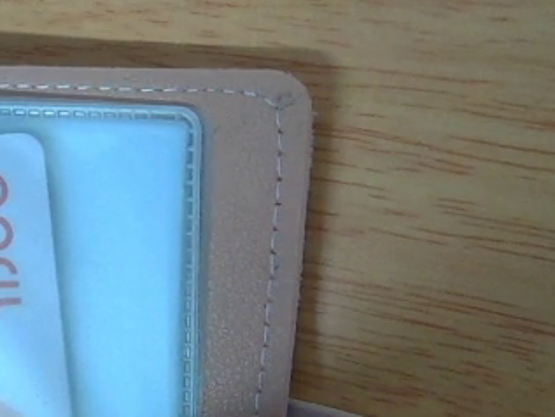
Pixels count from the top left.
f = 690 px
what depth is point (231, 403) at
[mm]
87

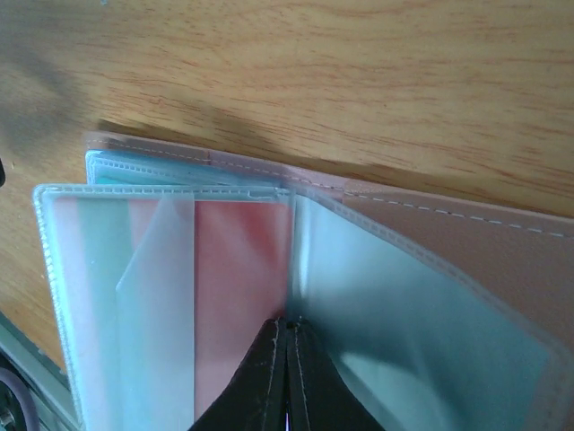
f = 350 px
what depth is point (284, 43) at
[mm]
79

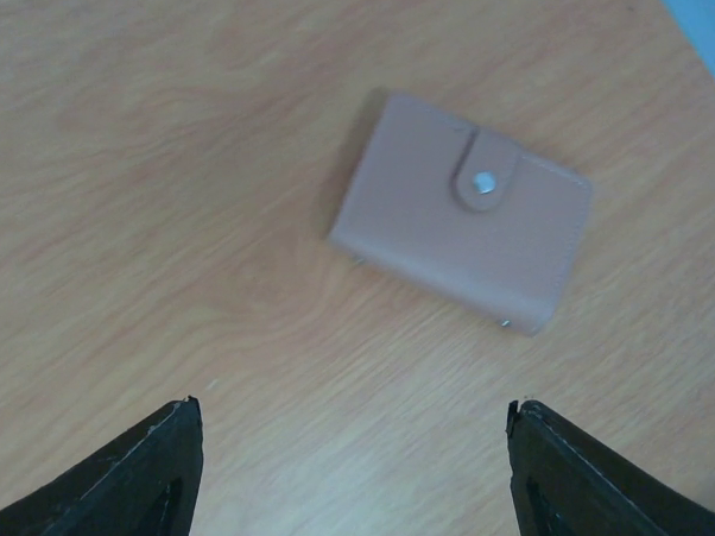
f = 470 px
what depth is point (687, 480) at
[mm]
236

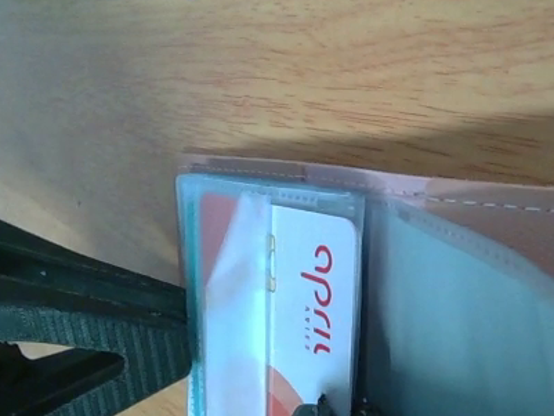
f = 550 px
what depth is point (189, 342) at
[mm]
145

